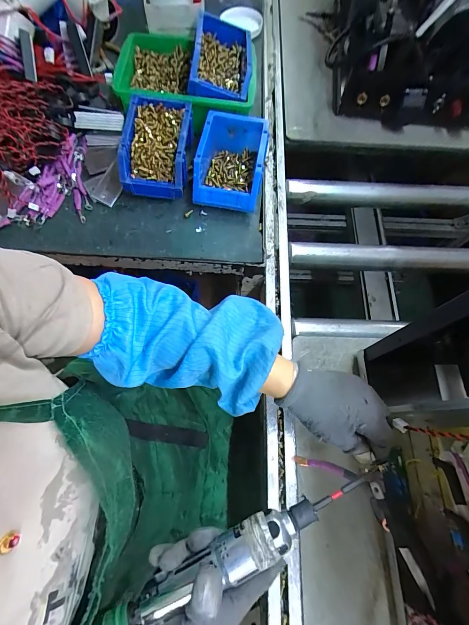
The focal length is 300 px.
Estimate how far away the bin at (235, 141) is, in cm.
52.8
